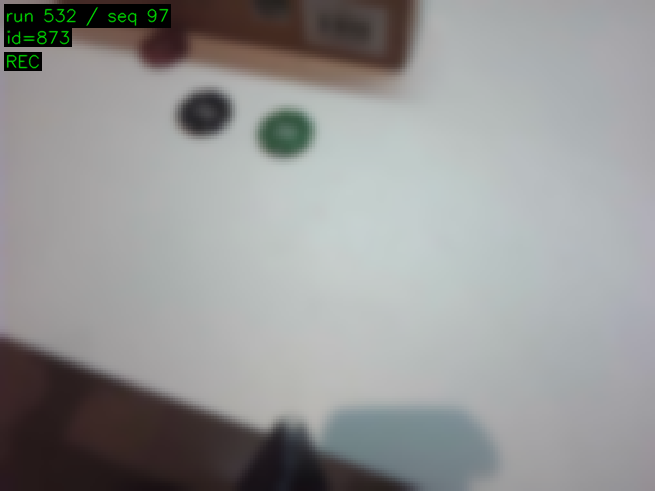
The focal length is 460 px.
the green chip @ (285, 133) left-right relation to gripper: Left
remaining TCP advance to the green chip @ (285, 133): 25.4 cm
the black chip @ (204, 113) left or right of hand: Left
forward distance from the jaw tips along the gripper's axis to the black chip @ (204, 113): 27.2 cm
